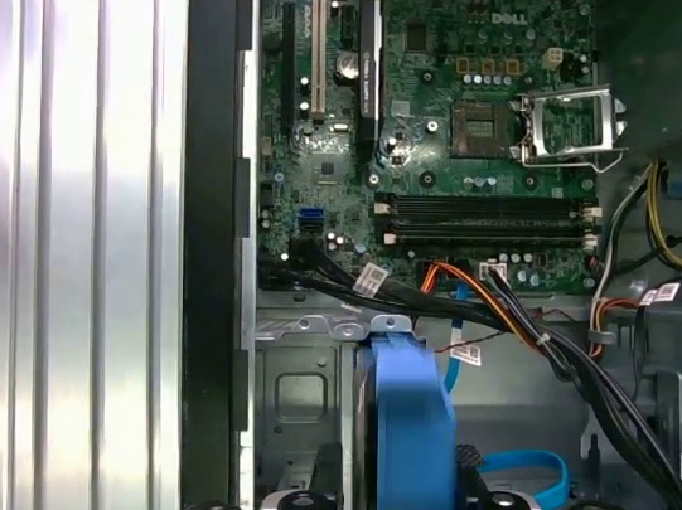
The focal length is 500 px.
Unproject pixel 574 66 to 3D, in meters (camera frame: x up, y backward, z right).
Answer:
(0.138, -0.362, 0.171)

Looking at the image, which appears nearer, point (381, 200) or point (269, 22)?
point (381, 200)

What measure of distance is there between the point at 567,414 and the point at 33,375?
15.41 inches

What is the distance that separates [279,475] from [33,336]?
20.2 centimetres

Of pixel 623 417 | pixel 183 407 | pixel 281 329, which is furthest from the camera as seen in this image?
pixel 623 417

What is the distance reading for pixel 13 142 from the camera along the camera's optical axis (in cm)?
37.5

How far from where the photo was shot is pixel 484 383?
0.364 metres

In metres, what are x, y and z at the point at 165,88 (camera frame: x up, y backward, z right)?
(0.123, -0.380, -0.130)

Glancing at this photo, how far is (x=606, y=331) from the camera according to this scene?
33.0cm

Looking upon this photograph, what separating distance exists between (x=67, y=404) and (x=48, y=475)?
2.01 inches

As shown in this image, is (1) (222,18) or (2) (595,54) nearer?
(1) (222,18)

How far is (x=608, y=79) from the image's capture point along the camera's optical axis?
35.8 centimetres

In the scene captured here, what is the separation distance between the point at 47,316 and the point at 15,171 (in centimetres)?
10.8

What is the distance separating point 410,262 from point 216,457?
20.0 cm

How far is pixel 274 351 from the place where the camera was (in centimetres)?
36.0

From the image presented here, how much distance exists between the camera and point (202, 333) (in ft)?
0.627

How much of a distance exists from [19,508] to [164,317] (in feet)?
0.545

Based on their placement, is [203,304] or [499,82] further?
[499,82]

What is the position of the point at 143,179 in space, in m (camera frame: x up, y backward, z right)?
(0.055, -0.374, -0.145)

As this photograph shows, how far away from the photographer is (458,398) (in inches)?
14.28

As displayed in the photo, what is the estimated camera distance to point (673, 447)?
0.874ft

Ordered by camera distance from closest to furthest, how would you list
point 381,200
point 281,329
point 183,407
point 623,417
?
point 183,407
point 281,329
point 623,417
point 381,200

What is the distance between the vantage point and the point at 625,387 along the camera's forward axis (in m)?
0.294
